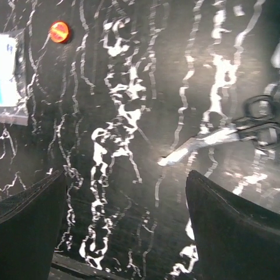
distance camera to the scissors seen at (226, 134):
29 centimetres.
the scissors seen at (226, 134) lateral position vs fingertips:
Right 12 centimetres.
